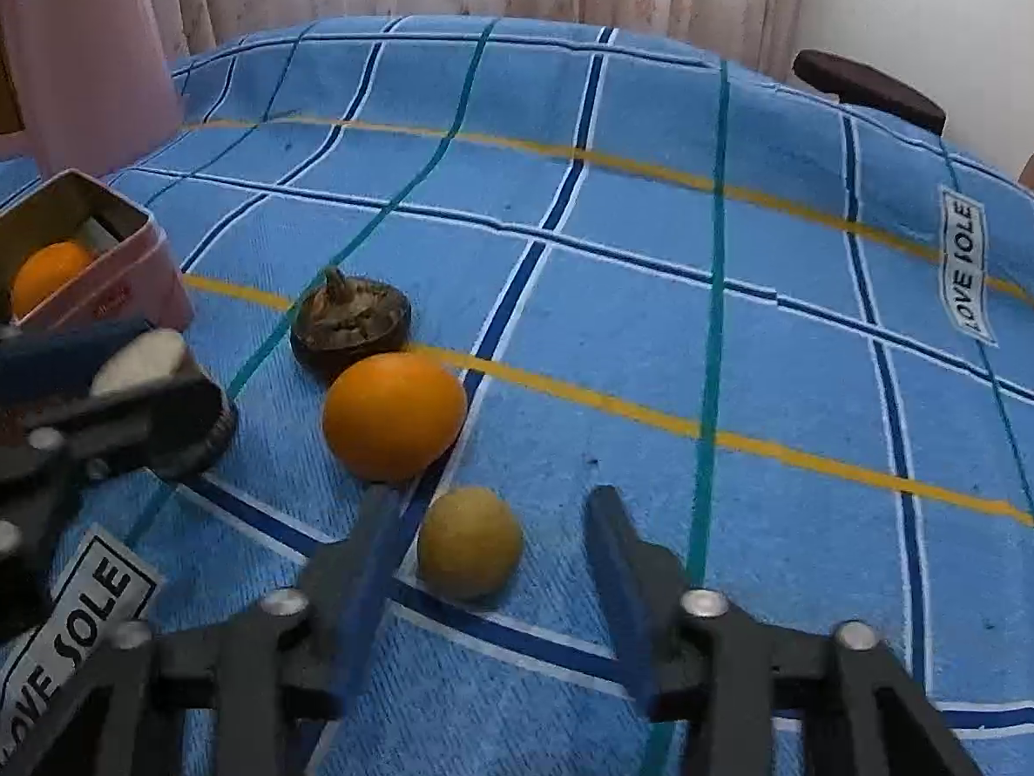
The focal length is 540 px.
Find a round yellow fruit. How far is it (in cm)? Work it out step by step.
Position in the image: (470, 534)
Edges: (417, 543), (522, 543)
Size in the image = 522 - 417 = 105 px
True size ≈ 2.5 cm
Distance from the camera = focal length × true size / size in the image = 540 × 2.5 / 105 = 12.9 cm
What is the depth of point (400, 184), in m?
0.266
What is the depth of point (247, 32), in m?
0.798
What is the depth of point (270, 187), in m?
0.273
